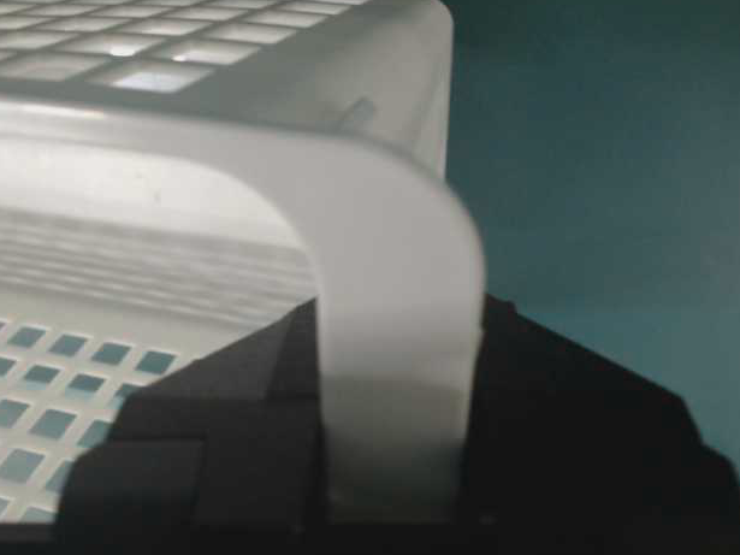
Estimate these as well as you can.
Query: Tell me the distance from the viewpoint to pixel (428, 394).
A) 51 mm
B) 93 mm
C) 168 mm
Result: B)
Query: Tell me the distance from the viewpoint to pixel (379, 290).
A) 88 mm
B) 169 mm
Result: A)
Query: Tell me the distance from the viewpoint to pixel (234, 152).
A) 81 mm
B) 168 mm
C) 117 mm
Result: A)
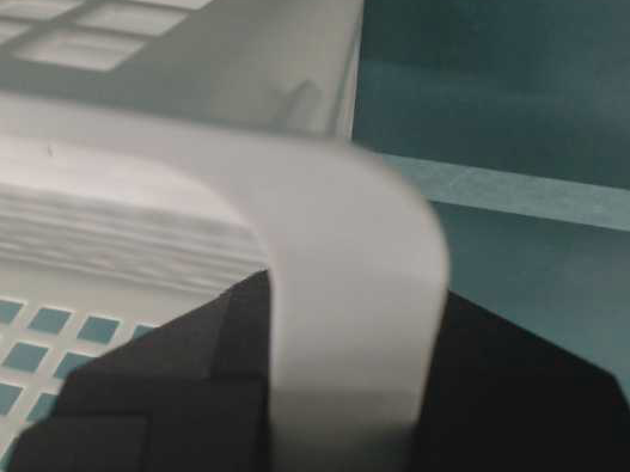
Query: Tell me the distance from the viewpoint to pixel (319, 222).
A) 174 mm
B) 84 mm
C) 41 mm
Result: B)
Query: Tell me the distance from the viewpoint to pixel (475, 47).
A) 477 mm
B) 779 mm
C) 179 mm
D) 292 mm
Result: C)
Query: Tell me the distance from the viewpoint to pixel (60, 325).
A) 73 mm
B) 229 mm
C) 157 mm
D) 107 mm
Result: B)
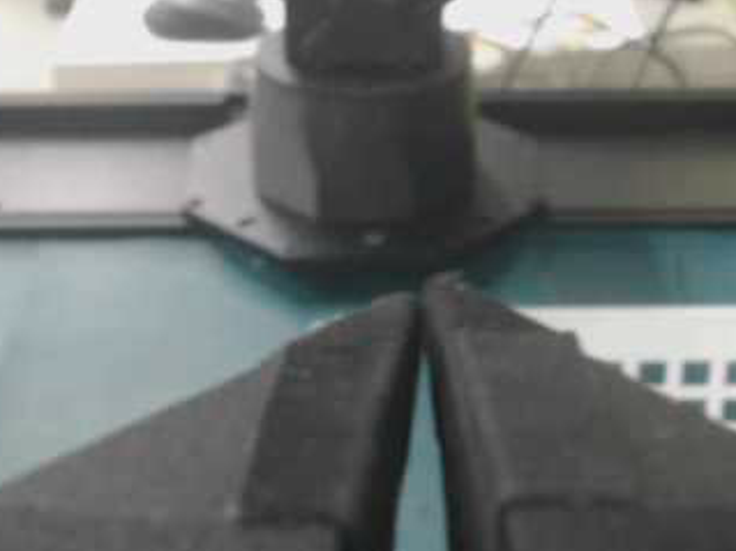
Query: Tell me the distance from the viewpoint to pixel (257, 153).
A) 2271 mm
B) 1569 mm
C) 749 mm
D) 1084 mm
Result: C)
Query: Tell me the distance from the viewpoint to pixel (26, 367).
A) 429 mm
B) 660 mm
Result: B)
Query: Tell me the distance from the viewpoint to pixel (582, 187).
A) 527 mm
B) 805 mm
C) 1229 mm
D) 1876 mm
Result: B)
